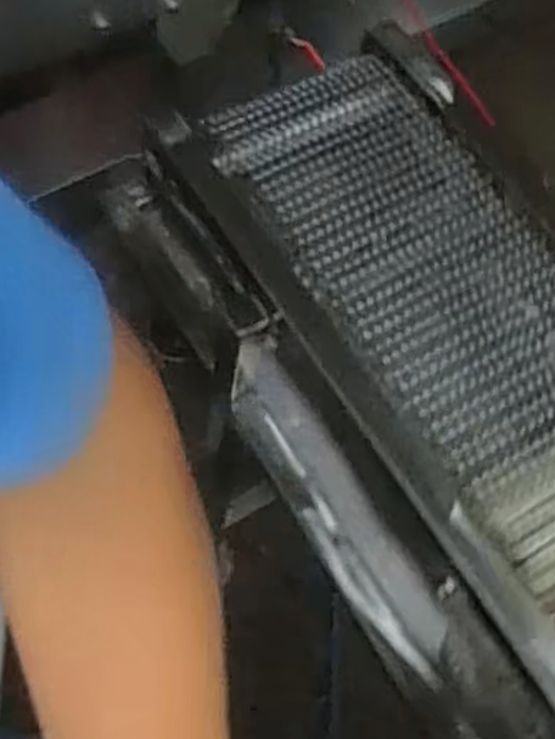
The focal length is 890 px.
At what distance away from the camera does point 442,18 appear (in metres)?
1.397

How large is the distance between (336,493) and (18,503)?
43.8 cm

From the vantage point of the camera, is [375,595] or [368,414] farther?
[375,595]

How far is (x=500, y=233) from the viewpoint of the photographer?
63.2cm

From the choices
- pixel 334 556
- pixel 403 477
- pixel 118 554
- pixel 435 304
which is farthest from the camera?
pixel 334 556

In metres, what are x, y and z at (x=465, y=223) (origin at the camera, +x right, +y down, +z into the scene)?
(0.131, -0.104, 0.634)

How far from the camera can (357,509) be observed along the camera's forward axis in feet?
2.394

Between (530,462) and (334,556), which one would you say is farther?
(334,556)

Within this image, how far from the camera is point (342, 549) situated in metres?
0.664

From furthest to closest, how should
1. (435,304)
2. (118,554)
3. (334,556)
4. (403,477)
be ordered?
(334,556) → (435,304) → (403,477) → (118,554)

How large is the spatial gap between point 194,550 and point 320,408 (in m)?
0.392

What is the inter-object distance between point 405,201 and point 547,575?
268mm

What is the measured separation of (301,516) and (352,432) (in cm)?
8.7

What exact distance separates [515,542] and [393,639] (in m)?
0.148

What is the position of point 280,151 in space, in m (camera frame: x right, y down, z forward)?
(0.002, -0.161, 0.647)

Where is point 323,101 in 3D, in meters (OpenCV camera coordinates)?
(0.034, -0.204, 0.670)

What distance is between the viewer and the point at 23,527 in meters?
0.318

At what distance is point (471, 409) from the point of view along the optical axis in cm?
57.2

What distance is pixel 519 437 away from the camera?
56.9 cm

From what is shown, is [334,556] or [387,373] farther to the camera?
[334,556]

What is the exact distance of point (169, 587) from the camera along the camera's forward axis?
32.8cm

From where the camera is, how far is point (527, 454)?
22.25 inches

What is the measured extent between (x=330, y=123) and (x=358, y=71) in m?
0.060
